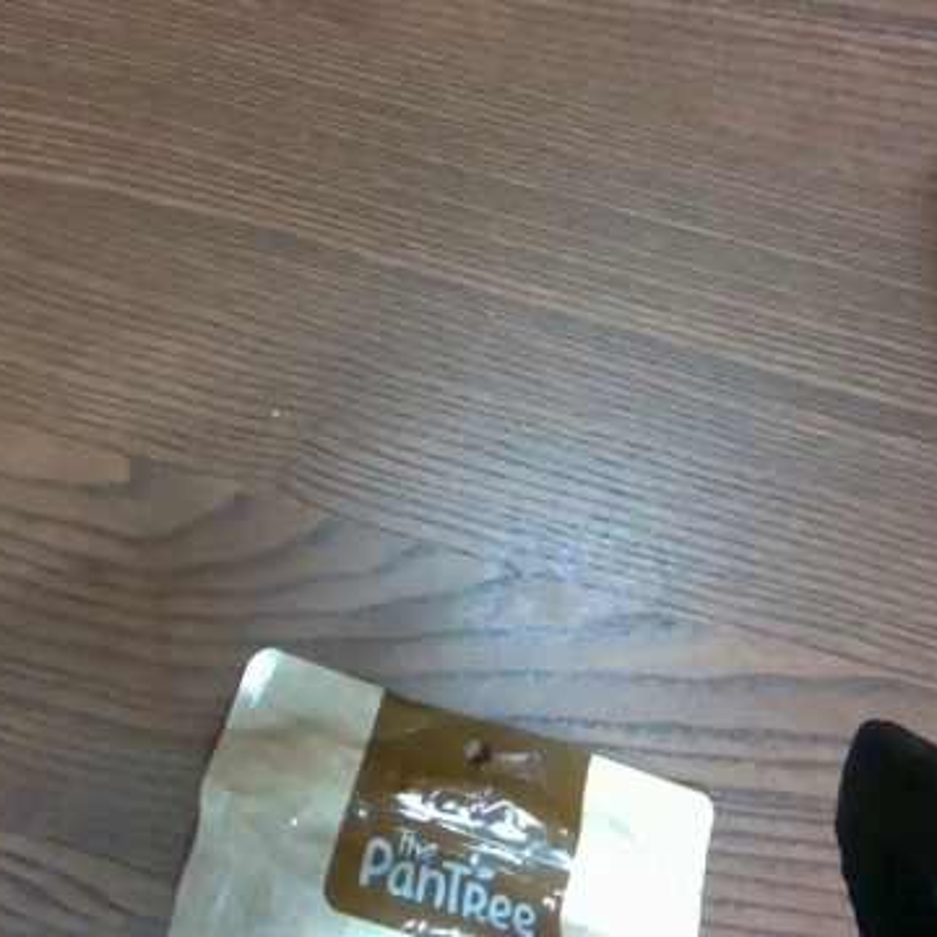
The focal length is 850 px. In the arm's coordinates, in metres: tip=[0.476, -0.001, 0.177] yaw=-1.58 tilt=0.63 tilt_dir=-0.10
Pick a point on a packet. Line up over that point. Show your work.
Packet: at (407, 818)
Spot straight below the gripper: (341, 668)
Error right in the picture ~ 0.019 m
Error up in the picture ~ -0.043 m
Picture right, in the arm's axes = (cos(yaw), sin(yaw)) = (cos(-1.58), sin(-1.58)) = (-0.009, -1.000)
Picture up, in the arm's axes = (-sin(yaw), cos(yaw)) = (1.000, -0.009)
Move = error right * picture right + error up * picture up = 0.019 * (-0.009, -1.000) + (-0.043) * (1.000, -0.009) = (-0.043, -0.019) m
Goal = tip + move = (0.476, -0.001) + (-0.043, -0.019) = (0.433, -0.020) m
Distance to move = sqrt((-0.043)**2 + (-0.019)**2) = 0.047 m
Already lined up (within 0.02 m)? 0.047 >= 0.02, so no
